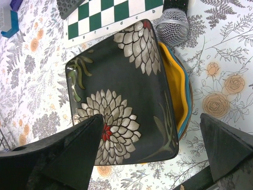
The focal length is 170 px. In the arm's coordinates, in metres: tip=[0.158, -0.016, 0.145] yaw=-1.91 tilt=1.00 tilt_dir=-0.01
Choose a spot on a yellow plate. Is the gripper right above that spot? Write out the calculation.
Yellow plate: pixel (177, 84)
Going straight down, the gripper lands at: (180, 113)
Offset right in the image ≈ -0.007 m
Offset up in the image ≈ 0.039 m
Image right, in the arm's axes = (cos(yaw), sin(yaw)) = (cos(-1.91), sin(-1.91)) = (-0.333, -0.943)
Image up, in the arm's axes = (-sin(yaw), cos(yaw)) = (0.943, -0.333)
Move = offset right · image right + offset up · image up = -0.007 · (-0.333, -0.943) + 0.039 · (0.943, -0.333) = (0.039, -0.006) m
Target = tip + move = (0.158, -0.016) + (0.039, -0.006) = (0.197, -0.022) m
Distance to move = √(0.039² + (-0.006)²) = 0.039 m
Lined up (within 0.02 m)? 0.039 ≥ 0.02, so no
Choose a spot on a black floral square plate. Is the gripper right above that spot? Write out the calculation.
Black floral square plate: pixel (121, 99)
Going straight down, the gripper lands at: (180, 113)
Offset right in the image ≈ -0.097 m
Offset up in the image ≈ 0.021 m
Image right, in the arm's axes = (cos(yaw), sin(yaw)) = (cos(-1.91), sin(-1.91)) = (-0.333, -0.943)
Image up, in the arm's axes = (-sin(yaw), cos(yaw)) = (0.943, -0.333)
Move = offset right · image right + offset up · image up = -0.097 · (-0.333, -0.943) + 0.021 · (0.943, -0.333) = (0.052, 0.084) m
Target = tip + move = (0.158, -0.016) + (0.052, 0.084) = (0.210, 0.068) m
Distance to move = √(0.052² + 0.084²) = 0.099 m
Lined up (within 0.02 m)? 0.099 ≥ 0.02, so no
